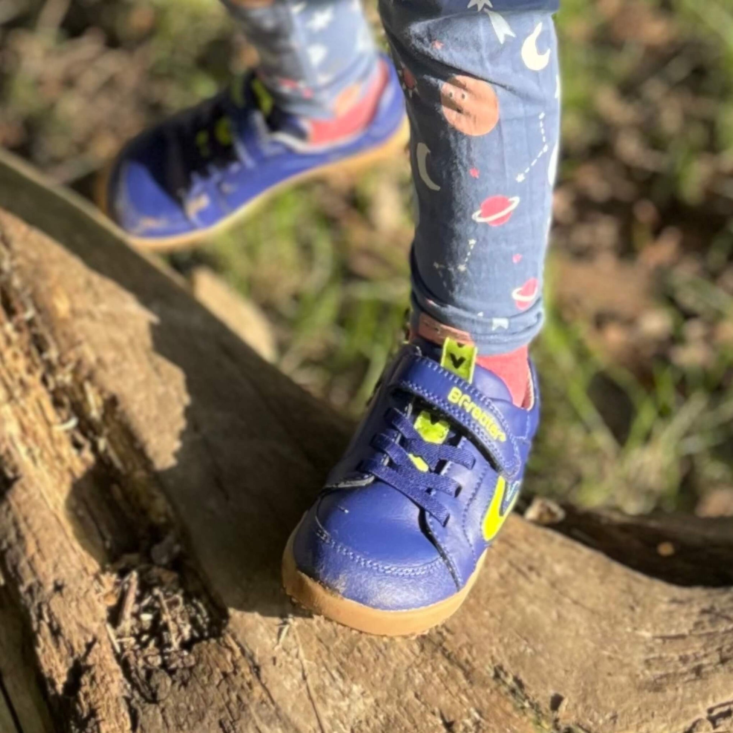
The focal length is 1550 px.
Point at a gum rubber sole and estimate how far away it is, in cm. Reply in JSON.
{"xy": [259, 199], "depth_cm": 83.4}
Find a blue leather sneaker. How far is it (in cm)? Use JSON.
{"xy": [240, 158], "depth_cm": 80.6}
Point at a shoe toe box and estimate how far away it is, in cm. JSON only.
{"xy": [372, 550], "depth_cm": 59.4}
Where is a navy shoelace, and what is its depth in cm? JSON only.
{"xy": [409, 471], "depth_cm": 61.4}
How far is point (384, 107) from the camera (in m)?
0.818
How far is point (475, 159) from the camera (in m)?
0.572
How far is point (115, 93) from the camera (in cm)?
106.4
